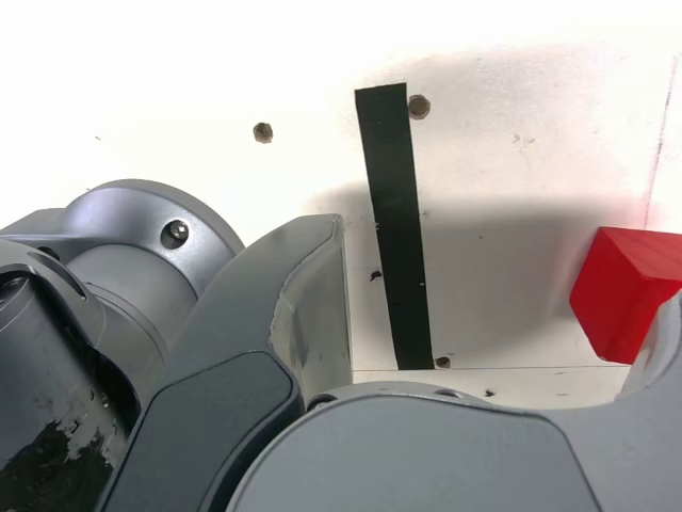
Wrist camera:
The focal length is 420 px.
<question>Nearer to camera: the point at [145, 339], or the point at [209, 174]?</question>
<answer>The point at [145, 339].</answer>
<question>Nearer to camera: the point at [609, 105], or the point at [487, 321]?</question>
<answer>The point at [609, 105].</answer>
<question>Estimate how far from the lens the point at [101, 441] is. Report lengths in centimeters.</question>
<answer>About 14.3 centimeters.</answer>
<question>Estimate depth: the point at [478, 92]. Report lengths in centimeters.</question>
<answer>About 15.5 centimeters.</answer>
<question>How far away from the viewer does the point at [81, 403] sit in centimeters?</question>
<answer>About 13.7 centimeters.</answer>
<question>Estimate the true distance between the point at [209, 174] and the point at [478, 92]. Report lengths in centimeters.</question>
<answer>About 11.8 centimeters.</answer>
